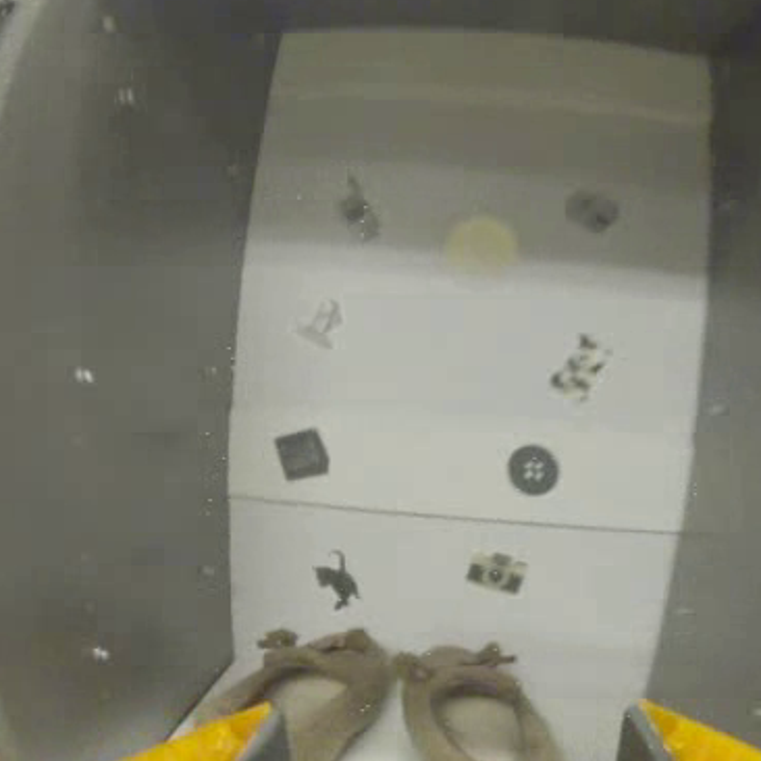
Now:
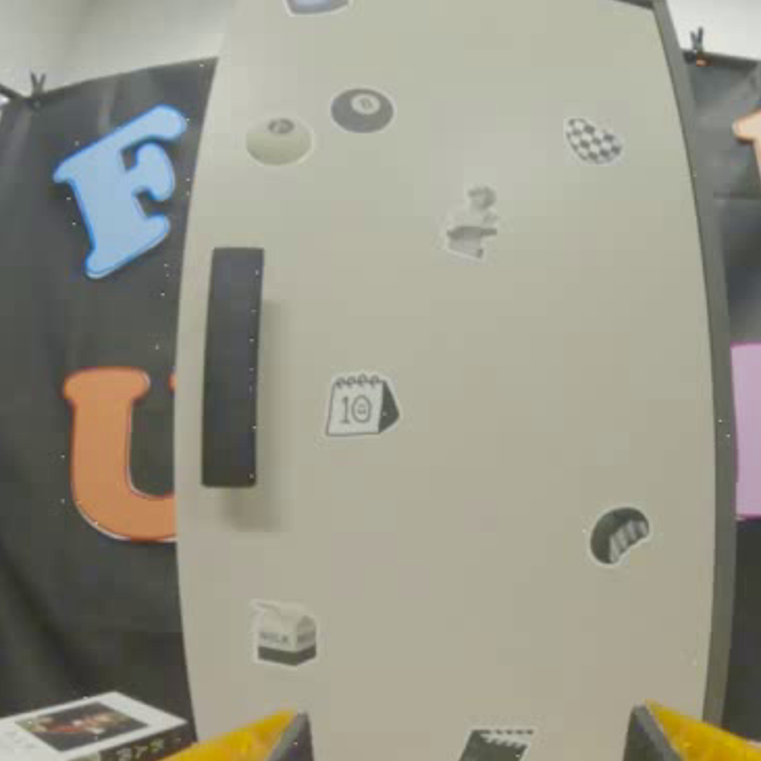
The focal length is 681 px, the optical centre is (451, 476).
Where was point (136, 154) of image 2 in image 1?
hidden
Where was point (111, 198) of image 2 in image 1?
hidden
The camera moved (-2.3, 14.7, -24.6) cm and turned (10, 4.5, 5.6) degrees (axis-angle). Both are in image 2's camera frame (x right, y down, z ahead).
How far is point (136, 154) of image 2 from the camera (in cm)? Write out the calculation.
Match in image 1: hidden, so can't triangulate
Depth by eye ≈ 92.3 cm
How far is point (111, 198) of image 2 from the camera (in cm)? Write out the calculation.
Match in image 1: hidden, so can't triangulate
Depth by eye ≈ 92.1 cm
